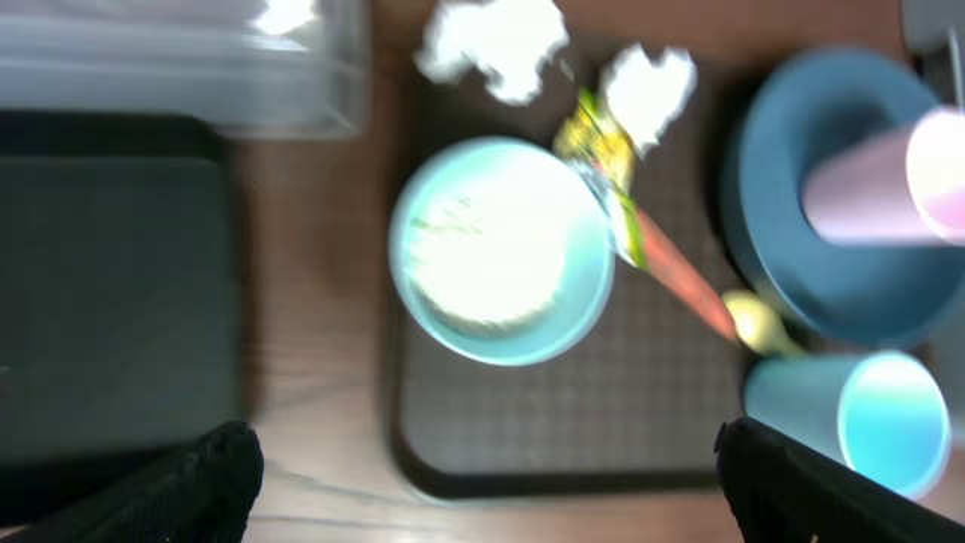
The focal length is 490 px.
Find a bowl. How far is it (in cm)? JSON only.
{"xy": [487, 159], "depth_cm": 27.4}
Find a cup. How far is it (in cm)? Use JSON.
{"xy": [882, 198], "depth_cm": 29.6}
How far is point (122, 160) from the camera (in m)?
0.266
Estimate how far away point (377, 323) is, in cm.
29.0
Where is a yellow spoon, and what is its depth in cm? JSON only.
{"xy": [762, 332], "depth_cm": 33.7}
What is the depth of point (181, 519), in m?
0.078
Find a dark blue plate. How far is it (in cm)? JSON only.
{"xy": [872, 294], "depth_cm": 35.8}
